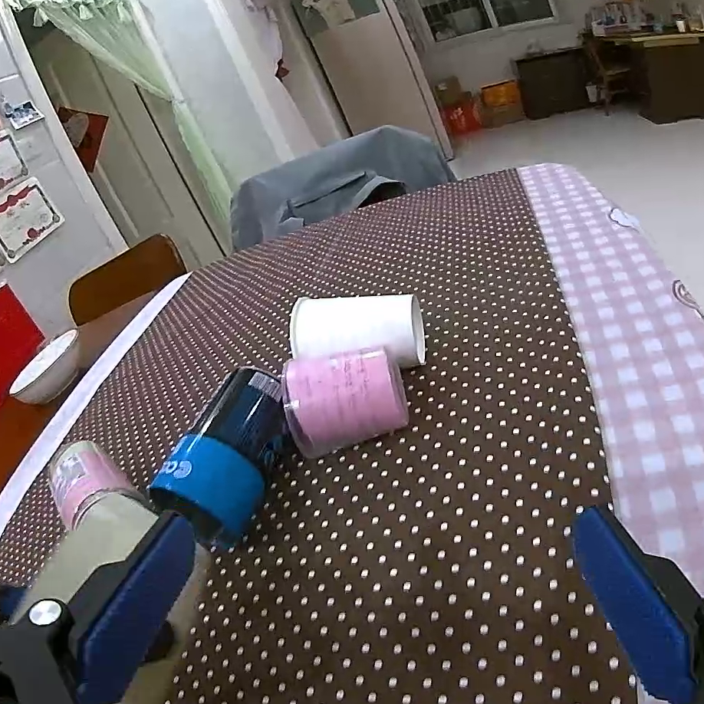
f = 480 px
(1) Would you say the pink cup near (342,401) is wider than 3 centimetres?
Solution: Yes
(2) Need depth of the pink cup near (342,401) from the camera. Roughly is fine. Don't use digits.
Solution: Twenty-eight centimetres
